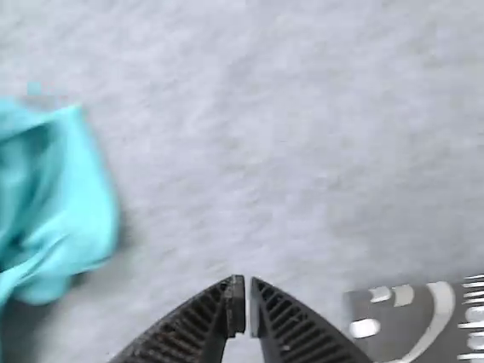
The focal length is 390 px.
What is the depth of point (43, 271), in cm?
21.6
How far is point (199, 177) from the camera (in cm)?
24.0
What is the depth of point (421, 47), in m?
0.25
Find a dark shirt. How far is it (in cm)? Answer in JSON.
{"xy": [461, 340], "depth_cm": 25.5}
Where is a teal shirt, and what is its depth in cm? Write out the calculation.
Position in the image: (47, 204)
Opposite edges: (60, 109), (60, 296)
Size in the image = 296 - 109 = 187 px
True size ~ 11.1 cm
Distance = focal length * true size / size in the image = 390 * 11.1 / 187 = 23.1 cm
